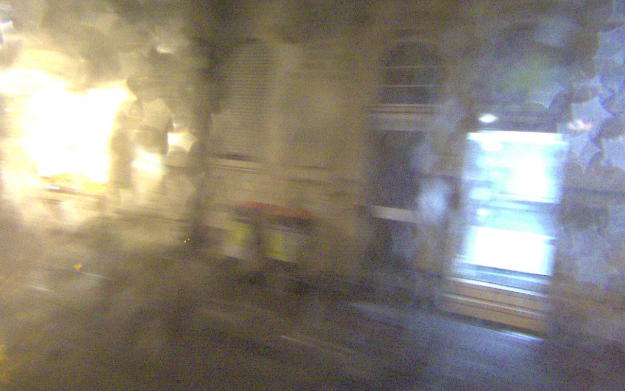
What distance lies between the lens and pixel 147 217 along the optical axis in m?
8.66

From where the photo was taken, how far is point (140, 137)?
29.1ft

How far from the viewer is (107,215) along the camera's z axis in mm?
8980

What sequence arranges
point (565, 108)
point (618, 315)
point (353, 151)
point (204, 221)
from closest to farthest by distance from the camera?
point (204, 221) → point (618, 315) → point (565, 108) → point (353, 151)

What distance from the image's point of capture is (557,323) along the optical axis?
228 inches

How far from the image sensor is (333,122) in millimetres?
7381

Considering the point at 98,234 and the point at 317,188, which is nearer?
the point at 317,188

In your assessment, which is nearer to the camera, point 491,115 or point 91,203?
point 491,115

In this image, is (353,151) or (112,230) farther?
(112,230)

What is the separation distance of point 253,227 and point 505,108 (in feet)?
12.2

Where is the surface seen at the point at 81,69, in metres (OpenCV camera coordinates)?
(-4.07, -2.13, 8.51)

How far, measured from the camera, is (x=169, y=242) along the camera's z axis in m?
8.47

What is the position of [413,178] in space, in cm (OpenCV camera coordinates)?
(148, -24, 702)

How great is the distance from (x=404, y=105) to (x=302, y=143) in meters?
1.69

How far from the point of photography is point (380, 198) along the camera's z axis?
723cm

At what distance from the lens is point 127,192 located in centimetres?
888

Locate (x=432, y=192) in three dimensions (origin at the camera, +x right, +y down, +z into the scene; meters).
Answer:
(1.66, -0.04, 6.61)

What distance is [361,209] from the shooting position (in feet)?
24.2

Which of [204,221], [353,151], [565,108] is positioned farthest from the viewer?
[353,151]

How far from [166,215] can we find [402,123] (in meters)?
4.38

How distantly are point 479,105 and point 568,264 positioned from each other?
2.30 metres

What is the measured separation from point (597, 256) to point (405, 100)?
3.22m

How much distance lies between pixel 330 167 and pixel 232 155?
191 centimetres
